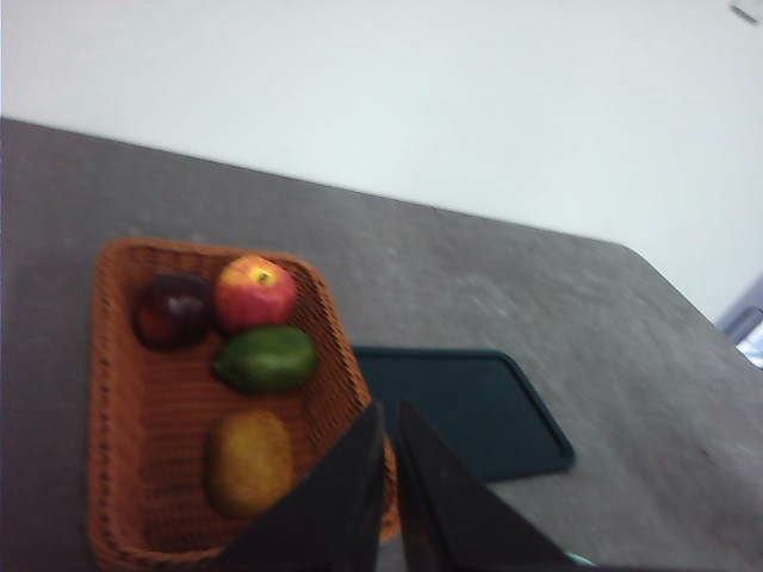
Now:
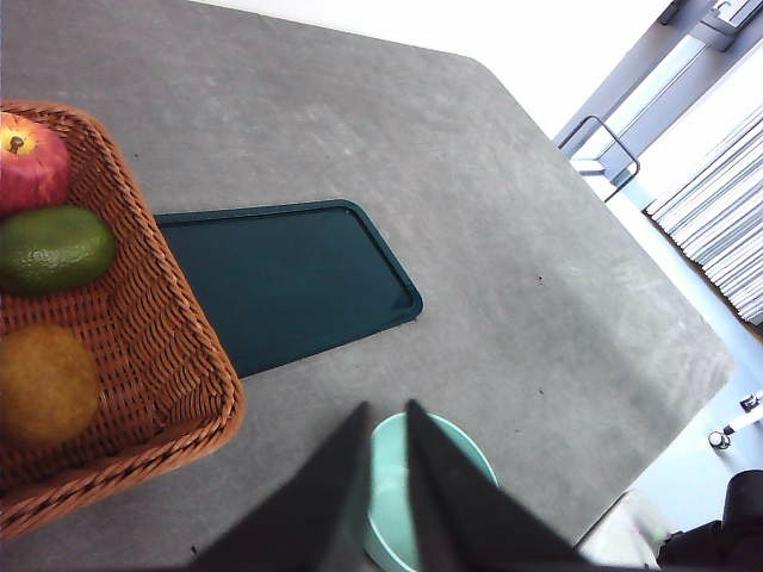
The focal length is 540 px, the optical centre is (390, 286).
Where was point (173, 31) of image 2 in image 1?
[367, 215]
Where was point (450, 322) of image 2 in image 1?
[604, 482]
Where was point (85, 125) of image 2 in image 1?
[307, 272]
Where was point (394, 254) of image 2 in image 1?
[545, 406]
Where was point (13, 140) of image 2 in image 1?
[261, 275]
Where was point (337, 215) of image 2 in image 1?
[493, 364]
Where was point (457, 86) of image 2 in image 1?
[606, 266]
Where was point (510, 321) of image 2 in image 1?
[674, 493]
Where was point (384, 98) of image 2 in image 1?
[536, 272]
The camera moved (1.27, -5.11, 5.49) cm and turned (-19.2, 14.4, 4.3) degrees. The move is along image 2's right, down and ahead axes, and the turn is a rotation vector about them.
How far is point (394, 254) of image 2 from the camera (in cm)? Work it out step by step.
In image 1: (545, 406)
Lens distortion: small
With the camera's turn undone = (545, 406) rotated by (19.2, -14.4, -4.3) degrees = (404, 215)
Disparity in y = 215 - 254 = -39 px
Pixels from centre = 215 - 286 = -71 px
Depth = (focal length * move down - pixels from centre * move ahead) / disparity = (540 * (-5.11) - (-71) * 5.49) / (-39) = (-2759.4 - (-389.79)) / (-39) = -2369.61 / (-39) = 60.8 cm
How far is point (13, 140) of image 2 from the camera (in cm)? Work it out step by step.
In image 1: (261, 275)
Lens distortion: small
With the camera's turn undone = (261, 275) rotated by (19.2, -14.4, -4.3) degrees = (81, 91)
Disparity in x = 81 - 13 = 68 px
Pixels from centre = 81 - 390 = -309 px
Depth = (focal length * move right - pixels from centre * move ahead) / disparity = (540 * 1.27 - (-309) * 5.49) / 68 = (685.8 - (-1696.41)) / 68 = 2382.21 / 68 = 35.0 cm
